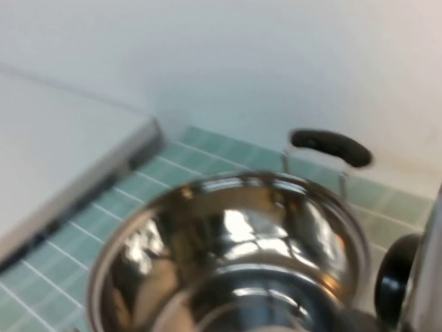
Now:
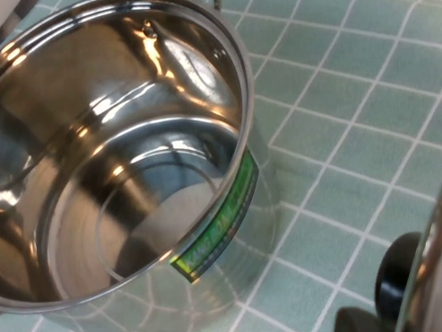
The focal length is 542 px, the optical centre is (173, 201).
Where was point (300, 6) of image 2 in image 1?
[387, 201]
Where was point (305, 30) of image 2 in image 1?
[391, 221]
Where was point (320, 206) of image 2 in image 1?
out of view
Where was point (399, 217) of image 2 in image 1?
out of view
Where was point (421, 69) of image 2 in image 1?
out of view
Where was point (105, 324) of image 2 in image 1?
out of view
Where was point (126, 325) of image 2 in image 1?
out of view
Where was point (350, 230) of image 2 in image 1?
out of view
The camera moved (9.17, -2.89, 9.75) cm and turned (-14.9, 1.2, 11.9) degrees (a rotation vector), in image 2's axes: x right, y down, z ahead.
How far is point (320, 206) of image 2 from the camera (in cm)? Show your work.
In image 1: out of view, so can't triangulate
Estimated depth ≈ 39.9 cm
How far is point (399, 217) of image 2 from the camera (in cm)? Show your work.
In image 1: out of view, so can't triangulate
Estimated depth ≈ 37.2 cm
